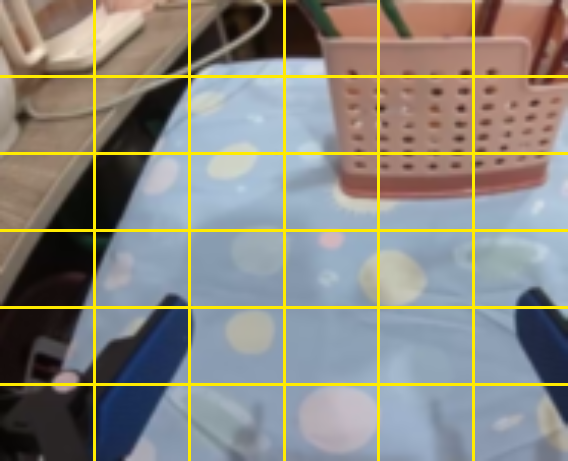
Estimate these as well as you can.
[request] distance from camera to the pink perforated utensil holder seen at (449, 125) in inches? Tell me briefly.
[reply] 10.2 inches.
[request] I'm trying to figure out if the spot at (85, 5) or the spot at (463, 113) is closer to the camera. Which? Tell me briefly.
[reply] The spot at (463, 113) is nearer.
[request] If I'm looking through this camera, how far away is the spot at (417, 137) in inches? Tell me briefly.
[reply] The spot at (417, 137) sits about 10.8 inches away.
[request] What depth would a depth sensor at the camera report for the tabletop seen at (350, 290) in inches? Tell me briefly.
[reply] Around 11.2 inches.
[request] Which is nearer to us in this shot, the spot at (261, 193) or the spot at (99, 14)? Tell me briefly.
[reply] The nearer one is the spot at (261, 193).
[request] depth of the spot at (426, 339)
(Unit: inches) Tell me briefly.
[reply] Around 9.8 inches.
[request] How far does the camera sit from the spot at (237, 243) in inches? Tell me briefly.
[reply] 13.1 inches or so.
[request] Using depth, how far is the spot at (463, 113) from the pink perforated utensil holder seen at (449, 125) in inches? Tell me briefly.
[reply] roughly 0.6 inches
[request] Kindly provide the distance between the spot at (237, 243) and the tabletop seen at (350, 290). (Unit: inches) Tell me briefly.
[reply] Approximately 4.0 inches.
